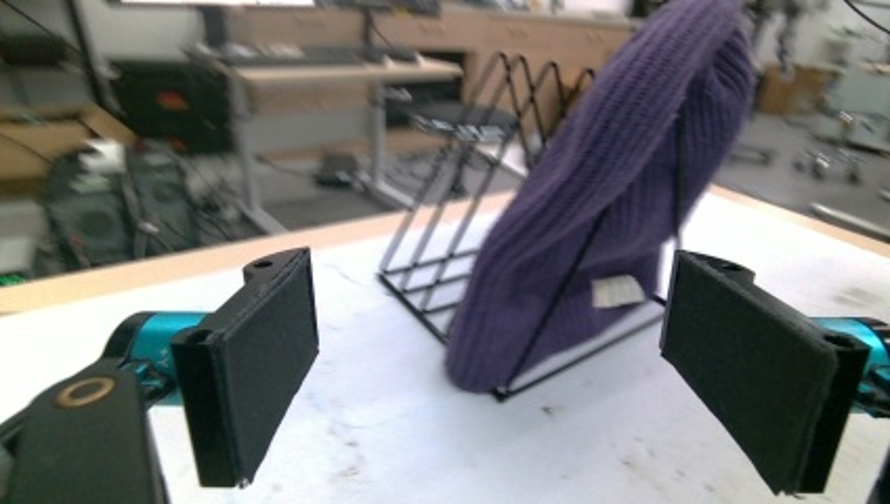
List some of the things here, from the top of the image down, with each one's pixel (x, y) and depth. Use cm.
office desk: [244, 80], 124.8 cm
cardboard box: [779, 95], 401.9 cm
purple knit hat: [658, 122], 20.6 cm
office chair: [469, 124], 123.1 cm
cardboard box: [30, 137], 184.8 cm
office chair: [842, 158], 341.2 cm
black wire rack: [427, 263], 41.1 cm
office desk: [376, 416], 26.1 cm

